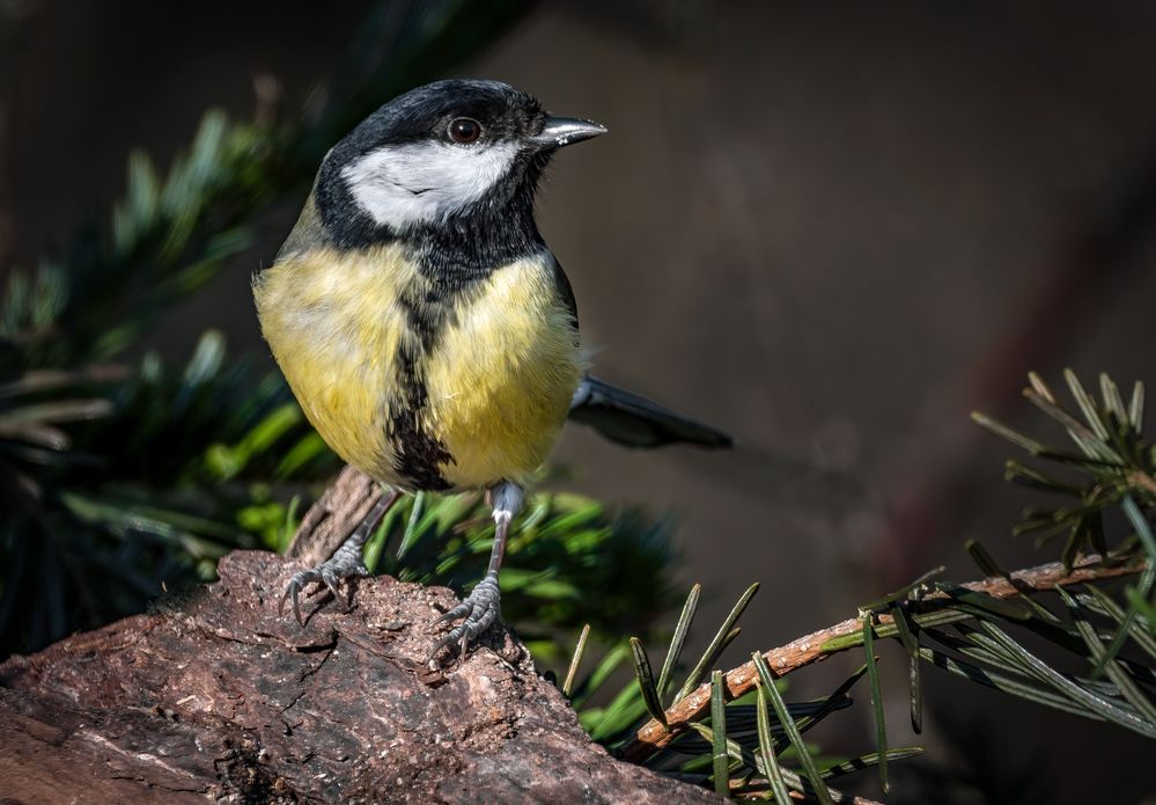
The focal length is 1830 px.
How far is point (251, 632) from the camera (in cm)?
22.7
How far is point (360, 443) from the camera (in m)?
0.289
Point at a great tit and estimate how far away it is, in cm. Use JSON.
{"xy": [439, 316], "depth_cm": 28.7}
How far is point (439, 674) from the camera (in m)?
0.221
